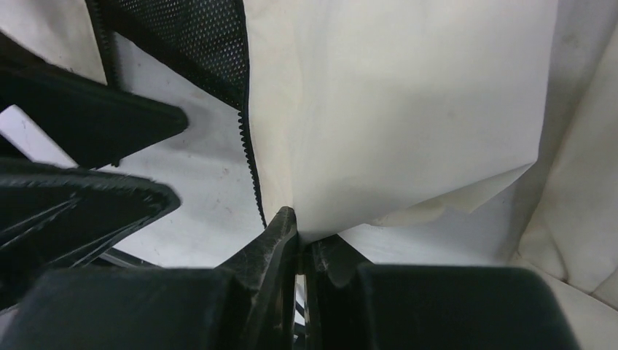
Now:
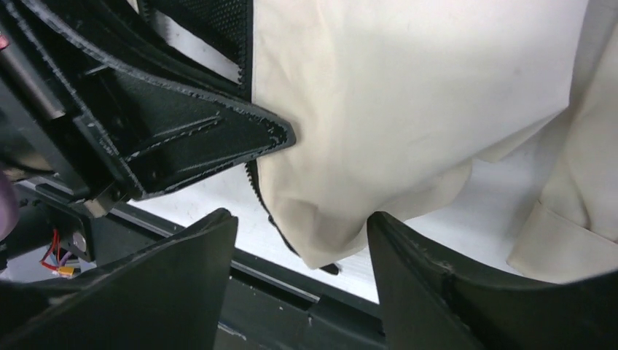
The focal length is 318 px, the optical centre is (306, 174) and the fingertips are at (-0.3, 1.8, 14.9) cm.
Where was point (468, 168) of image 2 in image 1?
[440, 209]
